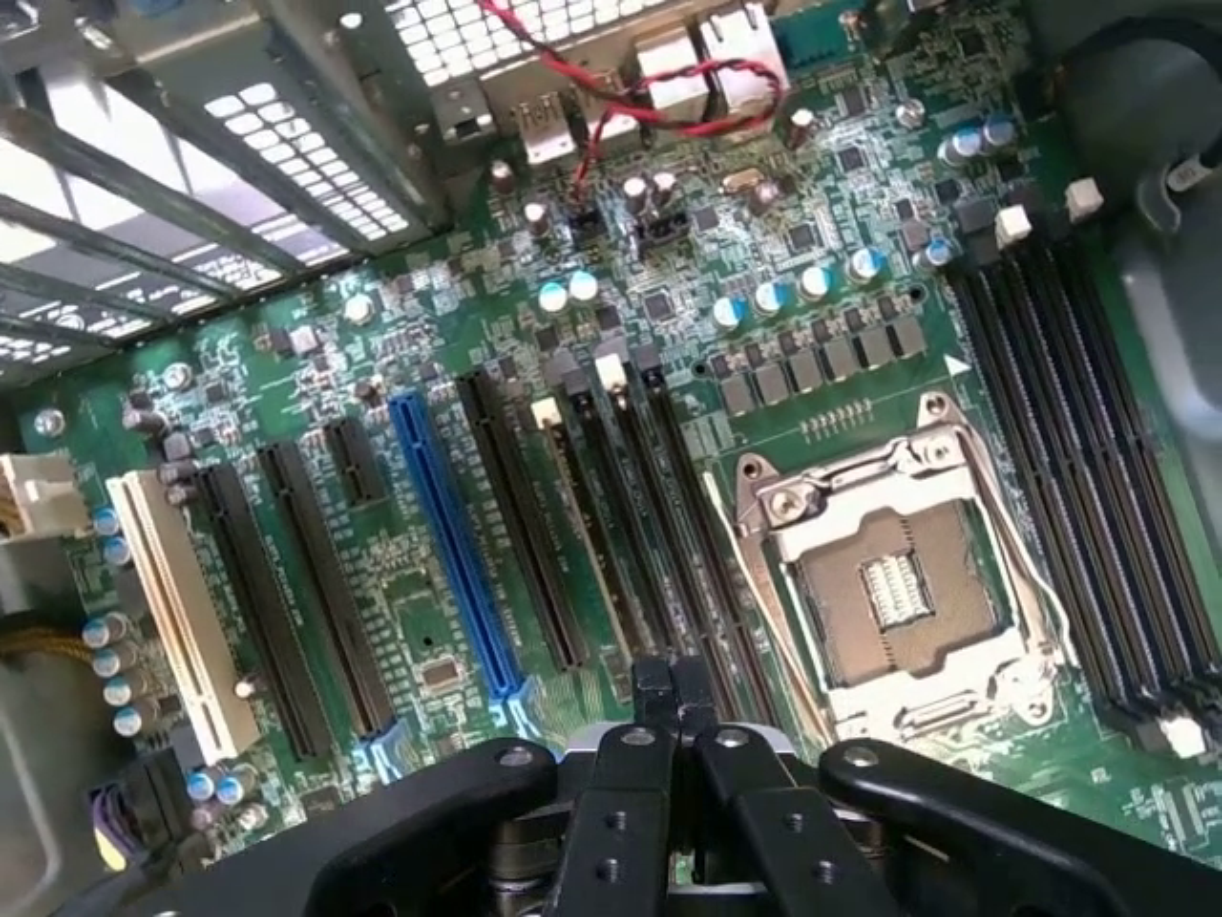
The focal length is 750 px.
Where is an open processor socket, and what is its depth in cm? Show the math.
Location: (900, 595)
Endpoints: (853, 455), (945, 727)
Size in the image = sqrt((945 - 853)^2 + (727 - 455)^2) = 287 px
Physical size ≈ 8.3 cm
Distance = focal length * physical size / size in the image = 750 * 8.3 / 287 = 21.7 cm
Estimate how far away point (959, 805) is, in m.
0.091
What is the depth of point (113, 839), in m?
0.188
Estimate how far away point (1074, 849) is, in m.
0.080
